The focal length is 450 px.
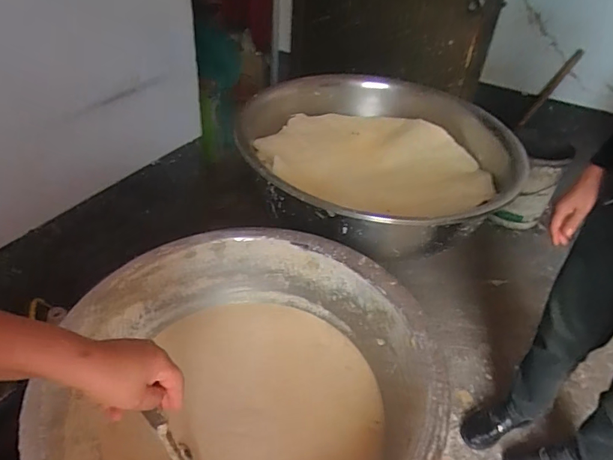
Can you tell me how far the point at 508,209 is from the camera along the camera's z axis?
181.1 cm

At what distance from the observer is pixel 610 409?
2.944 feet

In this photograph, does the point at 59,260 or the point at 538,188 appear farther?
the point at 538,188

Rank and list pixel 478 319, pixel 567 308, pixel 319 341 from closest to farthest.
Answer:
pixel 319 341
pixel 567 308
pixel 478 319

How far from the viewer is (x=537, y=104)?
70.54 inches

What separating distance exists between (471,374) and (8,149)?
4.584 ft

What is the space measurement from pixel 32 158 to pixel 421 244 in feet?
3.037

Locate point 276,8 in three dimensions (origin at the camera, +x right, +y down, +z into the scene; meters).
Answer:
(-0.096, -0.710, 1.431)

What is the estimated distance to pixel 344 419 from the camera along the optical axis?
0.699 meters

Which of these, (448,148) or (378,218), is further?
(448,148)

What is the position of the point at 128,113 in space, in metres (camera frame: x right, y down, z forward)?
(-0.462, -0.301, 1.155)

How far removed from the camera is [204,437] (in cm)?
68.1

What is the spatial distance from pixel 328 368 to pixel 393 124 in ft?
2.372

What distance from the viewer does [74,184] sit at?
115.5 cm

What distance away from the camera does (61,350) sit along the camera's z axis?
1.221 feet

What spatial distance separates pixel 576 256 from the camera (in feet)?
2.917

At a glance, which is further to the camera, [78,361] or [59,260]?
[59,260]

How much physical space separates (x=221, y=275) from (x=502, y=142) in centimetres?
73.0

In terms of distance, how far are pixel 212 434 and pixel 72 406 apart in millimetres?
204

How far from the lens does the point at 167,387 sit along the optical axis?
17.65 inches

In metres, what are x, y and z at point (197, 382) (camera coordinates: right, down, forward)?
(-0.180, 0.254, 0.741)

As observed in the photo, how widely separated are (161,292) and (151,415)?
0.327m

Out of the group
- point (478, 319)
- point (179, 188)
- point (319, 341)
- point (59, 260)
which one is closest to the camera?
point (319, 341)
